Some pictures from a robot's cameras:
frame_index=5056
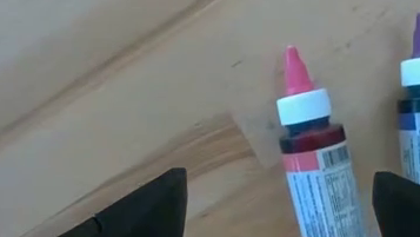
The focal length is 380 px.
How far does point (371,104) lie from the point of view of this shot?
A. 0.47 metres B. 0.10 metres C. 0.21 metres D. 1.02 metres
C
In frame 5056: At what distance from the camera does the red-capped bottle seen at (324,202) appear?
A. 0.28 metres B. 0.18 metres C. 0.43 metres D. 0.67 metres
B
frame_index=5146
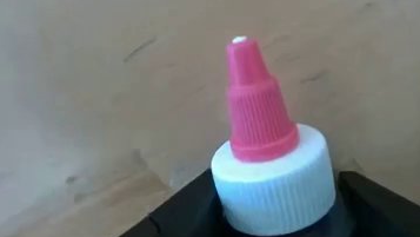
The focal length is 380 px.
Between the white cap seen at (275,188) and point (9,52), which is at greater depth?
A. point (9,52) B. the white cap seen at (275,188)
A
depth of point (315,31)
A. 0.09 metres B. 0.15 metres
A
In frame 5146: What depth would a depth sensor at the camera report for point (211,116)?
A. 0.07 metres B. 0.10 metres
B
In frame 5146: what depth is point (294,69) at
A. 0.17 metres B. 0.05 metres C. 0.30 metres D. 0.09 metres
D
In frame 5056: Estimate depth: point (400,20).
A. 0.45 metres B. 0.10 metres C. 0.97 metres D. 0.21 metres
D
